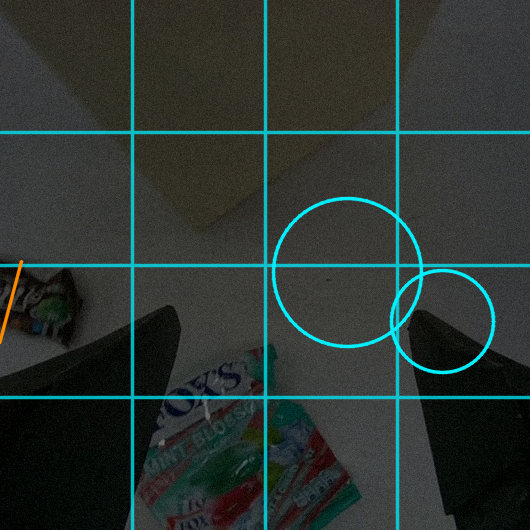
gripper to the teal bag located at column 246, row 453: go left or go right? left
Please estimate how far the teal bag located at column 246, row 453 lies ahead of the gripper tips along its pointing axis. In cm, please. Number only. 1.2
